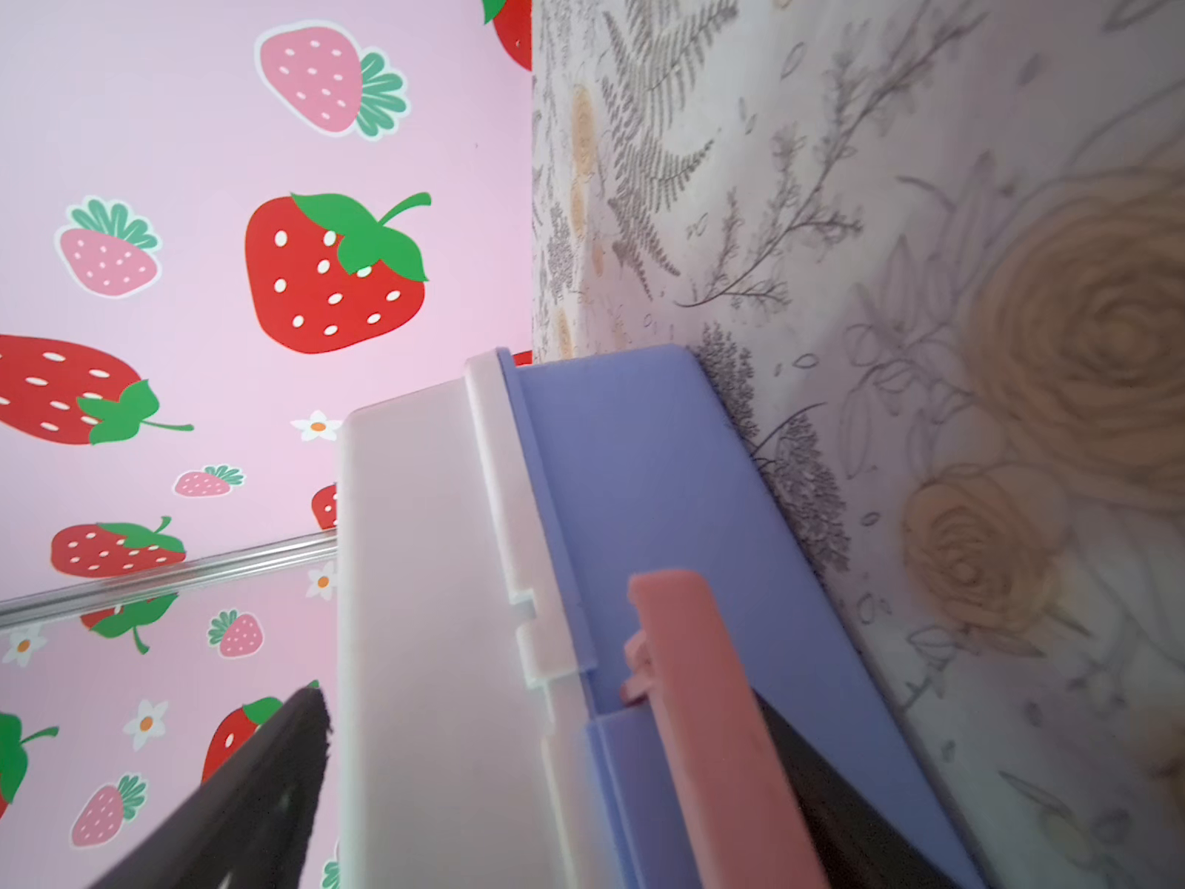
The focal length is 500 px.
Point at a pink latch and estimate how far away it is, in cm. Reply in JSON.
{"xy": [751, 844], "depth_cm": 5.9}
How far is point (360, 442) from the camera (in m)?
0.155
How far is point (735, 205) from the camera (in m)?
0.140
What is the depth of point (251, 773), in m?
0.071
